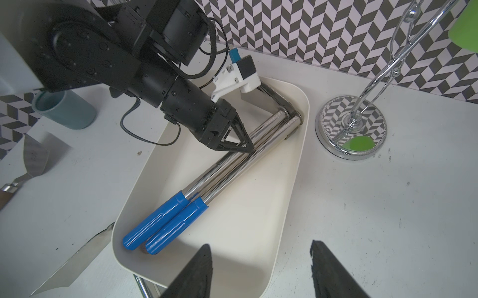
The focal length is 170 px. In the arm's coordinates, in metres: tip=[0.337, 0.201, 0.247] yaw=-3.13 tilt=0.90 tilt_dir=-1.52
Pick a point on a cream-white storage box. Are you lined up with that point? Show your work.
Cream-white storage box: pixel (245, 219)
Spot straight below the gripper: (255, 240)
Error right in the picture ~ -0.018 m
Error up in the picture ~ 0.034 m
Picture right, in the arm's axes = (cos(yaw), sin(yaw)) = (cos(-3.13), sin(-3.13)) = (-1.000, -0.012)
Picture up, in the arm's axes = (-sin(yaw), cos(yaw)) = (0.012, -1.000)
Move = error right * picture right + error up * picture up = -0.018 * (-1.000, -0.012) + 0.034 * (0.012, -1.000) = (0.018, -0.034) m
Target = tip + move = (0.337, 0.201) + (0.018, -0.034) = (0.355, 0.167) m
Length of the move = sqrt(0.018**2 + (-0.034)**2) = 0.038 m
Lined up (within 0.02 m)? 0.038 >= 0.02, so no
